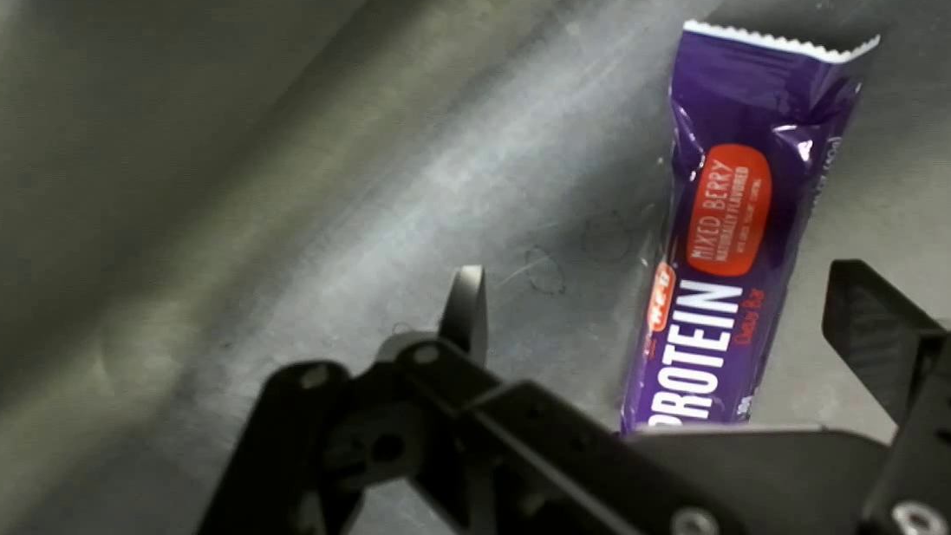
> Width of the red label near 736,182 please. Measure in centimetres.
1.9cm.
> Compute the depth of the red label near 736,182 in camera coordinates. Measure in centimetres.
16.4cm.
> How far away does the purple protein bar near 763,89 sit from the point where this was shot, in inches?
6.1in.
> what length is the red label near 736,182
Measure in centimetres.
3.7cm.
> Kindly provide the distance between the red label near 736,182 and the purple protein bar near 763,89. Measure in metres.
0.024m.
